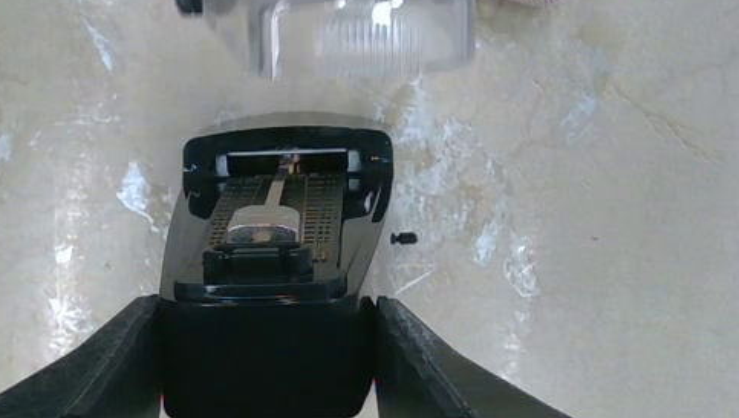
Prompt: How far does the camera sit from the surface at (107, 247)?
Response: About 0.311 m from the camera.

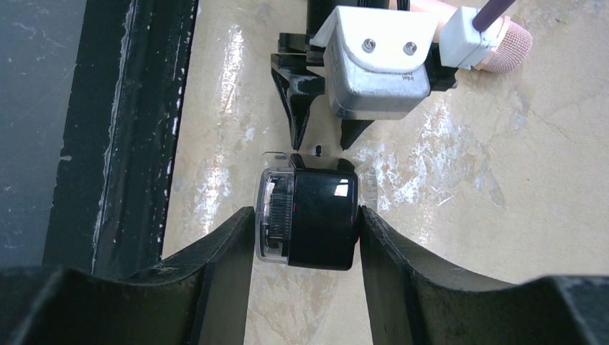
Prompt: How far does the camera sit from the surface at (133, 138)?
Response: About 0.316 m from the camera.

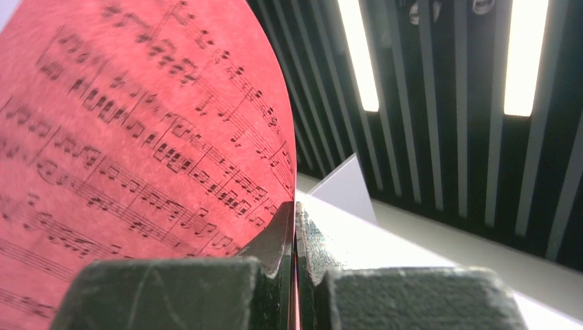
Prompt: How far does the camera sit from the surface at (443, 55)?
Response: About 1.229 m from the camera.

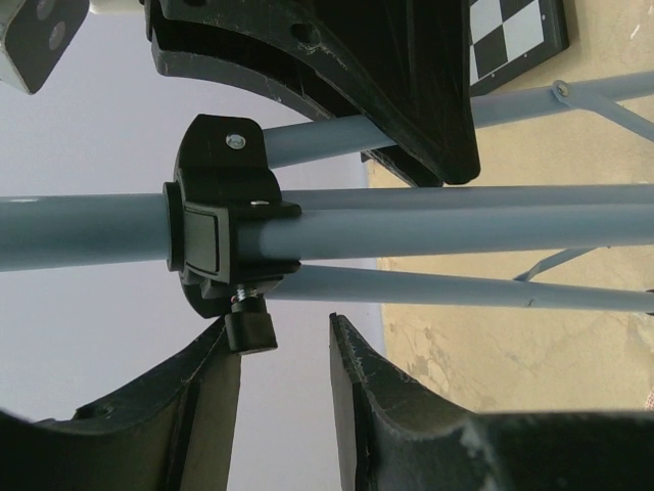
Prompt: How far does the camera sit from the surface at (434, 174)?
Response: About 0.174 m from the camera.

